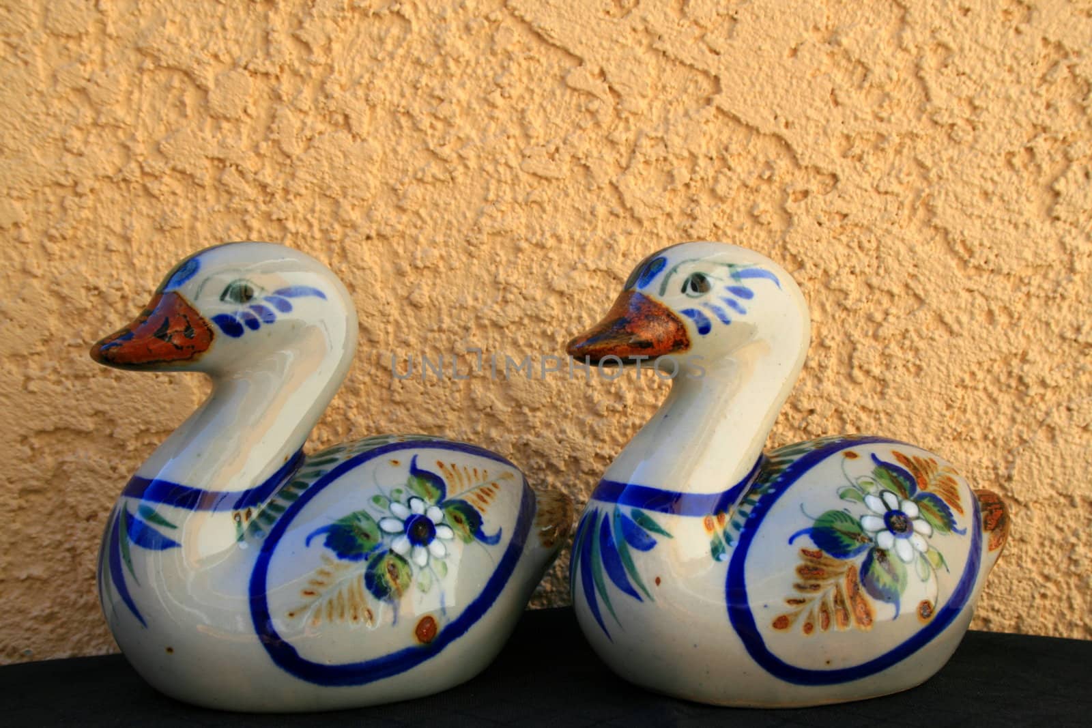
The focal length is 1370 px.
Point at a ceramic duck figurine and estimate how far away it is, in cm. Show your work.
Location: (295, 520)
Opposite edges: (151, 301), (433, 691)
Size in pixels = sqrt((433 - 151)^2 + (691 - 301)^2) = 481 px
True size ≈ 20.0 cm
Depth = focal length * true size / size in pixels = 1370 * 20.0 / 481 = 57.0 cm
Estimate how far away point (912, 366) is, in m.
0.73
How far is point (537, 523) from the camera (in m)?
0.61
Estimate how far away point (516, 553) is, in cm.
59.5
